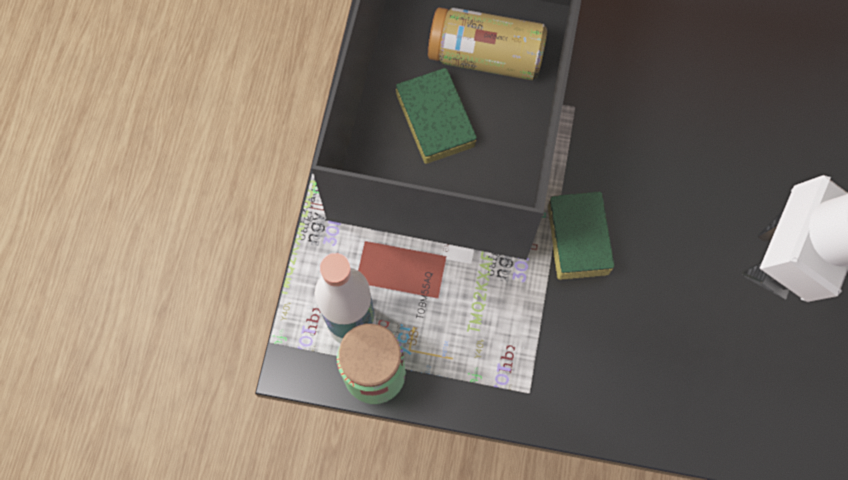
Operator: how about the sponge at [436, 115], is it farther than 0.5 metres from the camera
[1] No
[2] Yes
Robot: 2
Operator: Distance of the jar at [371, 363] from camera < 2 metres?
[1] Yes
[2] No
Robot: 1
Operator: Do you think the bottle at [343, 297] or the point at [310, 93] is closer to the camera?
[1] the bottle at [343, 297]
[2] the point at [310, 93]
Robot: 1
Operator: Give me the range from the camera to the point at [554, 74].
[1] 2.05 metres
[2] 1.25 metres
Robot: 2
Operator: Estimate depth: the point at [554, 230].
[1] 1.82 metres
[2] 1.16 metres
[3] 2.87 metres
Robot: 2
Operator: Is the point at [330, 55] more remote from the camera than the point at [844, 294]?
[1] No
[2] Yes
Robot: 2
